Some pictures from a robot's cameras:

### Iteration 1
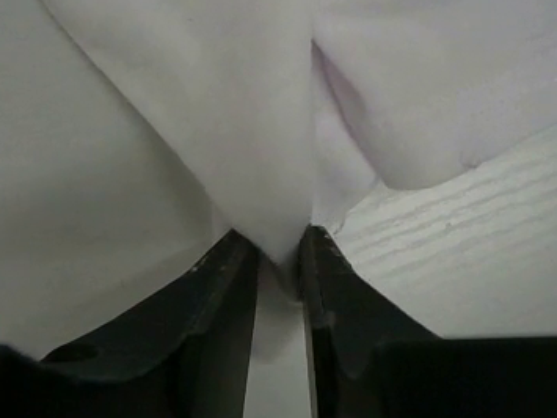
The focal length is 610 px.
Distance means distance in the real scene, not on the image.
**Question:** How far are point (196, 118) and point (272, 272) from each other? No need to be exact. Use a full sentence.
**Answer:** The vector from point (196, 118) to point (272, 272) has a length of 2 inches.

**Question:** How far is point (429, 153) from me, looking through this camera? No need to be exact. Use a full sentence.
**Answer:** The camera's distance to point (429, 153) comes out to 6 inches.

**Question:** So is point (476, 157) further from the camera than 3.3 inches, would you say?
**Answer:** yes

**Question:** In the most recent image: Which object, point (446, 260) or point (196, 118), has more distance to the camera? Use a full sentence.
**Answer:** Of point (446, 260) and point (196, 118), the one with the larger depth is point (446, 260).


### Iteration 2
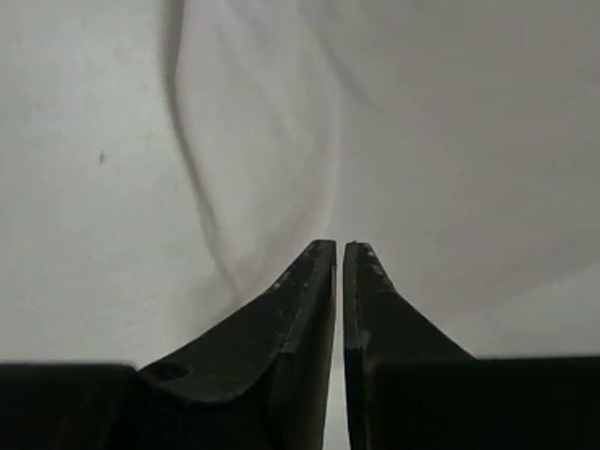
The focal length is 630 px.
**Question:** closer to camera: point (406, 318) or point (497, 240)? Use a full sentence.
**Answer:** Comparing point (406, 318) and point (497, 240), the smaller distance from the camera belongs to point (406, 318).

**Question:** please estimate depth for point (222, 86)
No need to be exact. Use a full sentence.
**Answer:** Point (222, 86) lies at roughly 12 inches from the camera.

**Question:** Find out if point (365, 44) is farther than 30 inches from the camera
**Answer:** no

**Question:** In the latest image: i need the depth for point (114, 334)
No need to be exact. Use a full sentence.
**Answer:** The scene depth at point (114, 334) is 11 inches.

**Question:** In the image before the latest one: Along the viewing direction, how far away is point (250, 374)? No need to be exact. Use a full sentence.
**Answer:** In camera coordinates, point (250, 374) has a depth of 7 inches.

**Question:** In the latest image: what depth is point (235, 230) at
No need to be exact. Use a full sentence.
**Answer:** The z-distance from the camera to point (235, 230) is 12 inches.

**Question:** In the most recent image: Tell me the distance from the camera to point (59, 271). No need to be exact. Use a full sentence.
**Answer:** Relative to the camera, point (59, 271) sits at a depth of 11 inches.

